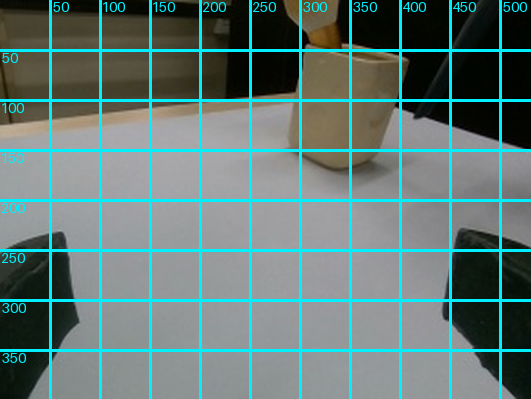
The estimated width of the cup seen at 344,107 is 97 mm.
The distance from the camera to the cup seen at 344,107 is 371 mm.
